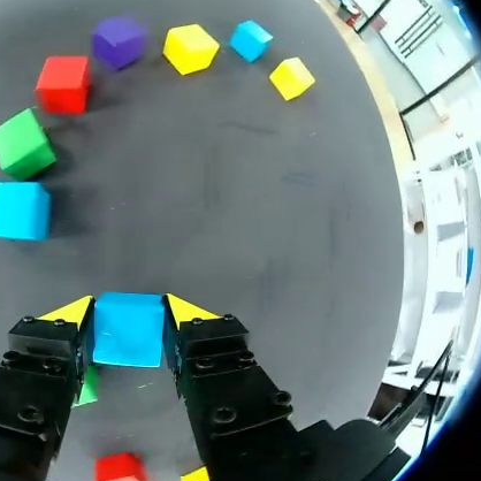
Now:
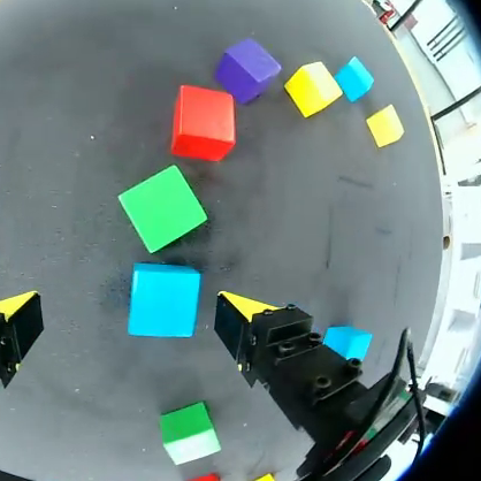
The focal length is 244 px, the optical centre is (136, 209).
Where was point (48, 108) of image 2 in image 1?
out of view
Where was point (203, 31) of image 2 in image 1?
[99, 21]
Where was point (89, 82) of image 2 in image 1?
[0, 68]
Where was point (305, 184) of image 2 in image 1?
[176, 129]
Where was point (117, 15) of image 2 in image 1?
[35, 17]
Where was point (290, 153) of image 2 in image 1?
[160, 104]
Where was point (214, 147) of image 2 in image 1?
[69, 98]
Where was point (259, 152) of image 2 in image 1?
[125, 104]
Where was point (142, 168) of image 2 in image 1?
hidden
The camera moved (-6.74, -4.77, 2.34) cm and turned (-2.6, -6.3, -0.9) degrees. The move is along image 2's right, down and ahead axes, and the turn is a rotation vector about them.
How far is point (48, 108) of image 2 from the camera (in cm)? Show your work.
In image 1: out of view, so can't triangulate
Estimated depth ≈ 14.5 cm
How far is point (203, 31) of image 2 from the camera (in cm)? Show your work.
In image 1: (99, 21)
Lens distortion: too large to triangulate
Estimated depth ≈ 15.3 cm
